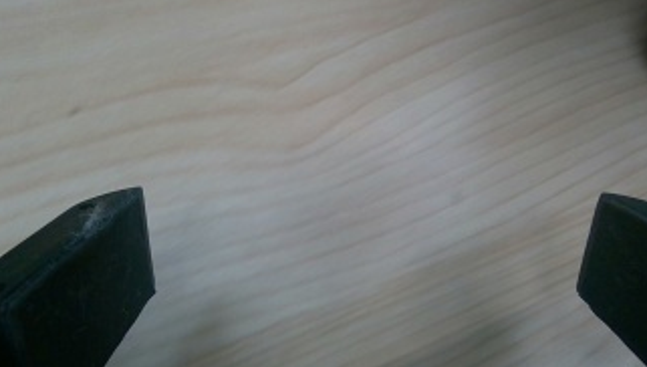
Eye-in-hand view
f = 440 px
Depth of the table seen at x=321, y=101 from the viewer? The depth is 14.6 cm.
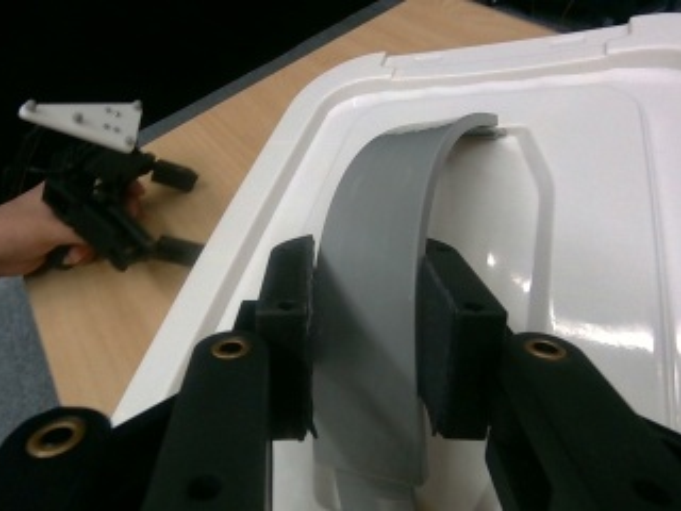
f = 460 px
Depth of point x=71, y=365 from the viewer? The depth is 34.4 cm.
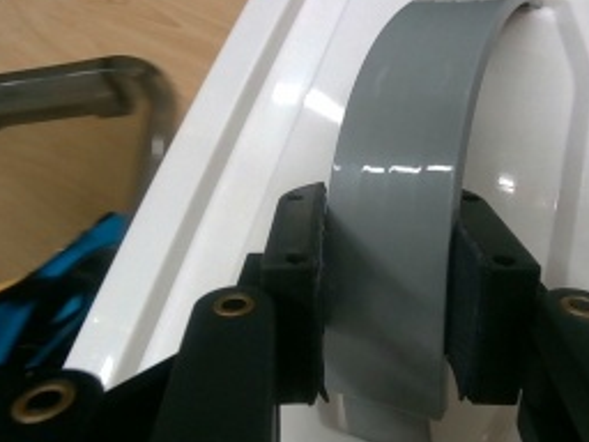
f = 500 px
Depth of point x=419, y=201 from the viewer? The depth is 9.1 cm.
